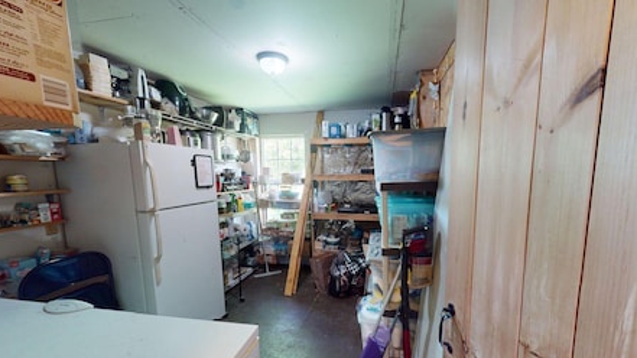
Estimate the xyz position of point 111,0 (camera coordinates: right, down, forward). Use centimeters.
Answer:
(-97, -84, 156)

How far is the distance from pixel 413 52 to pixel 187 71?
5.83 ft

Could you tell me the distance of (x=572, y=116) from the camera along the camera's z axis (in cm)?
39

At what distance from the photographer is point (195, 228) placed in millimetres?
2448

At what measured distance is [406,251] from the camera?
132 cm

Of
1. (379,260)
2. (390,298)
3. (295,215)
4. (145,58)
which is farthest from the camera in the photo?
(295,215)

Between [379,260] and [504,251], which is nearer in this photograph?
[504,251]

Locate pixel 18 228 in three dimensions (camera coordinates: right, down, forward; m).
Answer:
(-1.79, 0.32, 1.88)

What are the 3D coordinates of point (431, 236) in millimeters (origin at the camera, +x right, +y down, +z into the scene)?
(577, 296, 1400)

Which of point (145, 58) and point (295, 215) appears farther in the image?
point (295, 215)

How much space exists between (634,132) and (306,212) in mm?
3529

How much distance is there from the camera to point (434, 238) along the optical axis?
1362 millimetres

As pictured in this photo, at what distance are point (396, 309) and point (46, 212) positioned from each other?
2319mm

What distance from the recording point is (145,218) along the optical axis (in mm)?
2029

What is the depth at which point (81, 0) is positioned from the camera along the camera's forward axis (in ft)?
5.15

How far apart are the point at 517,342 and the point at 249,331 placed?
0.67m

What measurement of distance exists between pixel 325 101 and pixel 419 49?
5.31ft

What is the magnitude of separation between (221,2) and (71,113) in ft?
3.71

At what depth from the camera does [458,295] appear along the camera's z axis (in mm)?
814

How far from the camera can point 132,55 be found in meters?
2.23

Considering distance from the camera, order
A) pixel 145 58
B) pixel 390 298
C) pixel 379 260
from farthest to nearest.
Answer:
pixel 145 58 → pixel 379 260 → pixel 390 298

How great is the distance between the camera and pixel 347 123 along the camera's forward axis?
3.76m
